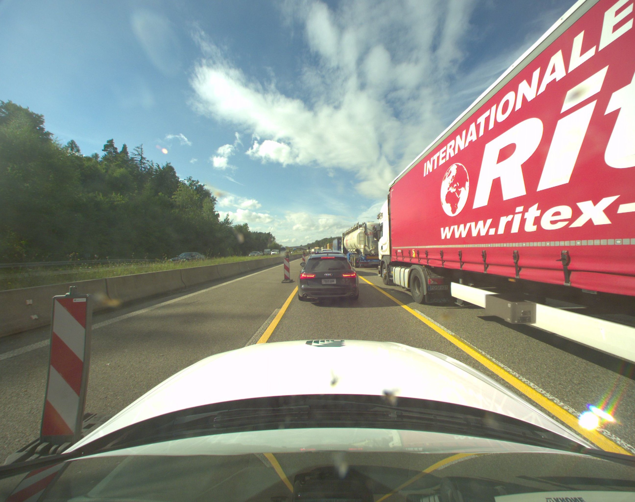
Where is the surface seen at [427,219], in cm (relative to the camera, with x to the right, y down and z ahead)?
(261, -73, 586)

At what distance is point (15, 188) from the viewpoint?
66.7 feet

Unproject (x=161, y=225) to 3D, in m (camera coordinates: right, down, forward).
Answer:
(-27.18, -4.01, 40.21)

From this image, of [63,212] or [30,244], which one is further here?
[63,212]

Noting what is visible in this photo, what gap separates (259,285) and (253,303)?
12.7 ft

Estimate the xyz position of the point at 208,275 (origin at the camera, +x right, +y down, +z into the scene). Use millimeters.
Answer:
(-6026, 1338, 12633)

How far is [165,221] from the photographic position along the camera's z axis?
44754mm

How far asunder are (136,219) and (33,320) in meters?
38.8

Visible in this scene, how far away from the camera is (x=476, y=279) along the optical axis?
16.4 feet

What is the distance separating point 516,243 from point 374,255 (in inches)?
671

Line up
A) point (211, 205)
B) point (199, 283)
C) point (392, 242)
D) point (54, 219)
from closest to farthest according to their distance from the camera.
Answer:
1. point (392, 242)
2. point (199, 283)
3. point (54, 219)
4. point (211, 205)

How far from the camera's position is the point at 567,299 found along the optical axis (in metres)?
3.11

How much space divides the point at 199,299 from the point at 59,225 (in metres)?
29.0

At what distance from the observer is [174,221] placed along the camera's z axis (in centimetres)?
4421

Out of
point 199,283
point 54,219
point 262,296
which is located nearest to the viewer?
point 262,296

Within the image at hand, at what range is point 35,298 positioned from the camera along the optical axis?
511 cm

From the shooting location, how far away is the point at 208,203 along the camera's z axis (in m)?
57.8

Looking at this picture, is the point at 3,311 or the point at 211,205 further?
the point at 211,205

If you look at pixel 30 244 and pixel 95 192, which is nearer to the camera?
pixel 30 244

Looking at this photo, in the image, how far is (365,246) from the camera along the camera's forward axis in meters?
18.8

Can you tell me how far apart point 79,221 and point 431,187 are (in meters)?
38.2

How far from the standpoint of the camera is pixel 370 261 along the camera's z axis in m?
18.8

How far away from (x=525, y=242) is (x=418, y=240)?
132 inches
